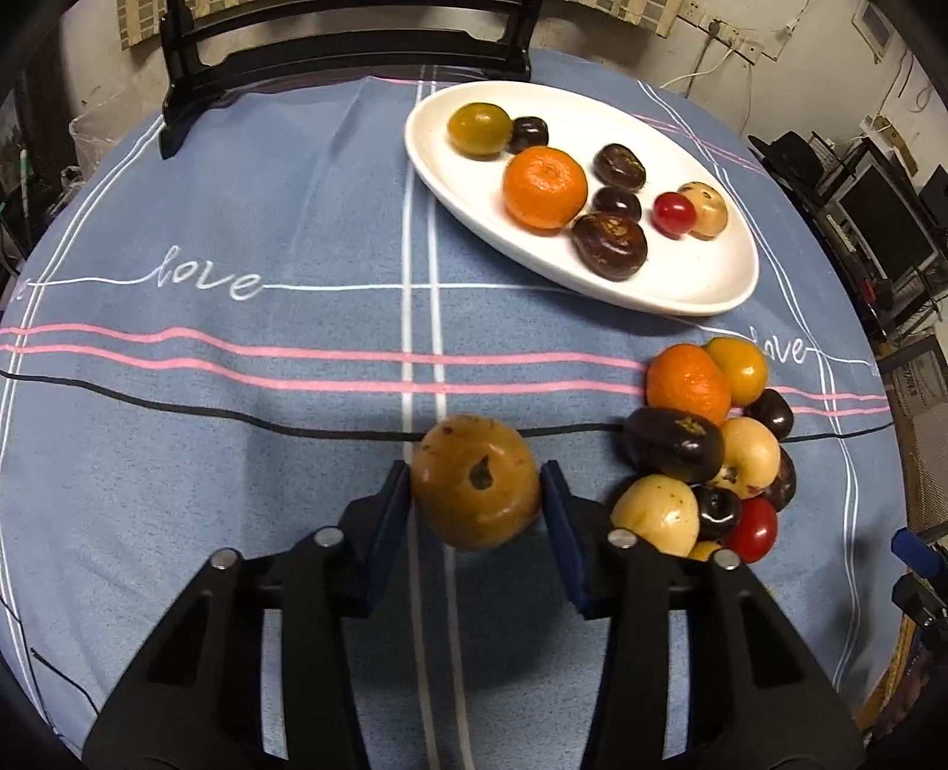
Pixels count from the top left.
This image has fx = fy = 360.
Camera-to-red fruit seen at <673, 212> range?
7.7 inches

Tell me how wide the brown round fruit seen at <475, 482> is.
1.5 inches

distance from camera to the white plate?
7.8 inches

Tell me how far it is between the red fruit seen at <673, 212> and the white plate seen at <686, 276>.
1.7 inches

